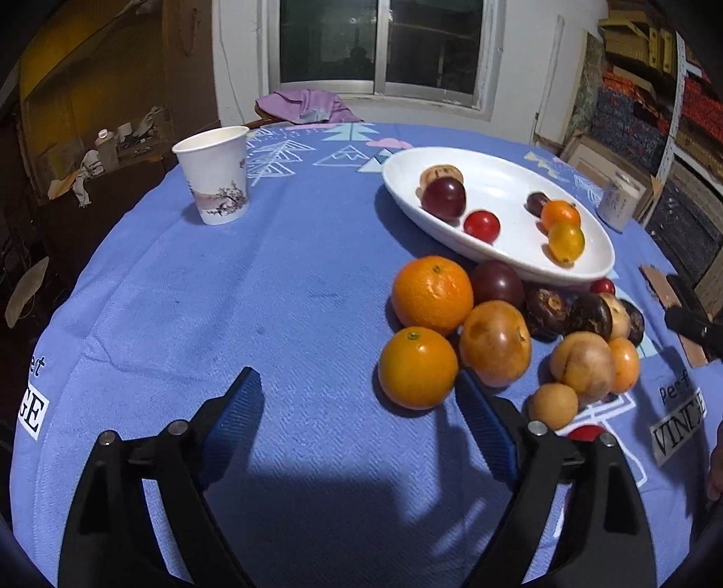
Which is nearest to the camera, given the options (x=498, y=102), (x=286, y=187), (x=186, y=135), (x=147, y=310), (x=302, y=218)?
(x=147, y=310)

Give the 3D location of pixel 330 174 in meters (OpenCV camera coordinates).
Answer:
(-0.033, -0.151, 0.316)

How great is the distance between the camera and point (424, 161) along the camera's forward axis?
30.0cm

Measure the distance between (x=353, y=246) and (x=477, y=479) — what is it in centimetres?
18.0

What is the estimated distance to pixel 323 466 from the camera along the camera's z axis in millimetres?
107

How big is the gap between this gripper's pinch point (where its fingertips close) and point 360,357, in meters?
0.02

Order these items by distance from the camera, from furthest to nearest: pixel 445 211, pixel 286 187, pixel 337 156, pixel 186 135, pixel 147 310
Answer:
pixel 186 135 > pixel 337 156 > pixel 286 187 > pixel 445 211 > pixel 147 310

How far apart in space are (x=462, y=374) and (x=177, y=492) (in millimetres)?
109

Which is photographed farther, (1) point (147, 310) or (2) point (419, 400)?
(1) point (147, 310)

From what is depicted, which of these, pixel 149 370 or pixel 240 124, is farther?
pixel 240 124

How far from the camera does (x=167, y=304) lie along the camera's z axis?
6.43 inches

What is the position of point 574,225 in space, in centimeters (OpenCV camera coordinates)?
(19.3, -6.4, 18.4)

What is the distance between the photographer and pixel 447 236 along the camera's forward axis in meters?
0.18

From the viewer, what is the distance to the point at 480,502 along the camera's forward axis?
0.307ft

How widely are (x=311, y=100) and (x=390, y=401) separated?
1.11m

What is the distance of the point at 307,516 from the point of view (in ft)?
0.30

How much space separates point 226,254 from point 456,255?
0.18 metres

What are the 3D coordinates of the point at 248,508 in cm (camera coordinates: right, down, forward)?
(-4.8, 9.2, 8.9)

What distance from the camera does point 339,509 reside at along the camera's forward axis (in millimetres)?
94

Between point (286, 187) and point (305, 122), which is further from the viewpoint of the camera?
point (305, 122)

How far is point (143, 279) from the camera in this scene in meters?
0.18

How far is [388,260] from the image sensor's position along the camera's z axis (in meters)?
0.20

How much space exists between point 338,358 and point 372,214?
15.2 cm

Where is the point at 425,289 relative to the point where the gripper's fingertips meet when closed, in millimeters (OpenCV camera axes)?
(35, -39, 9)

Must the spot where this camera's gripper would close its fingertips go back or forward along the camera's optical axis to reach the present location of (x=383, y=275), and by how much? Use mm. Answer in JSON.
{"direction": "forward", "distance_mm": 63}

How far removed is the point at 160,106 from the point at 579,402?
53.85 inches

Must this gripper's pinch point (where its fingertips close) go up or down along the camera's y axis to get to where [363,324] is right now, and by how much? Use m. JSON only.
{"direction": "up", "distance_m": 0.019}
